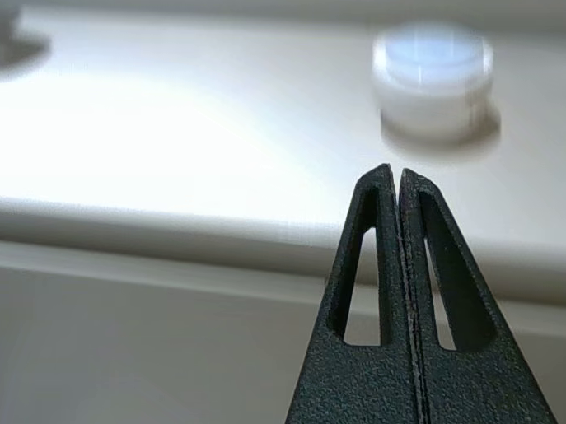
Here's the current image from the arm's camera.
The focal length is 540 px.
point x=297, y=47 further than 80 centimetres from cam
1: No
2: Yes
1
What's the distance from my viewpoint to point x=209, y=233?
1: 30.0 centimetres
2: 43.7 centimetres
1
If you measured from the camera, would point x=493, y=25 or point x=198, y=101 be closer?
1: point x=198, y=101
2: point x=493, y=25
1
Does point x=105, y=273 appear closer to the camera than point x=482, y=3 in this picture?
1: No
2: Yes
2
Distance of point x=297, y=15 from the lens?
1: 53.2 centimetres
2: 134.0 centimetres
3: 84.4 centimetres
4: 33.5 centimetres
1
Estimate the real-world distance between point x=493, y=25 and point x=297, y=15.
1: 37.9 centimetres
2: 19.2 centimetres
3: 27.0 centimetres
2
